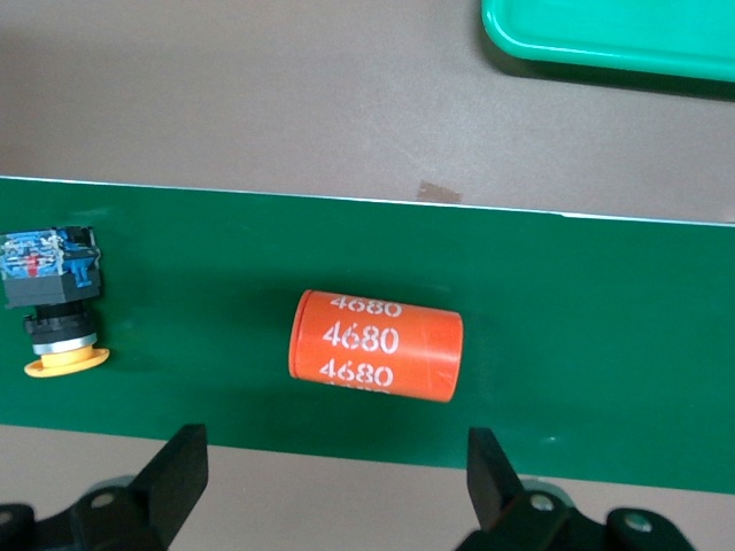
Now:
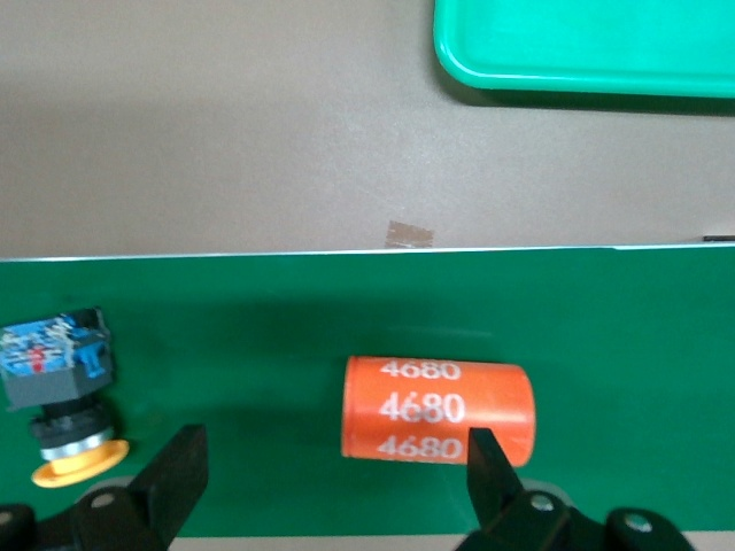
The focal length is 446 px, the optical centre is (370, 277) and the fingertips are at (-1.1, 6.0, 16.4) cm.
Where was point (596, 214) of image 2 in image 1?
[620, 191]
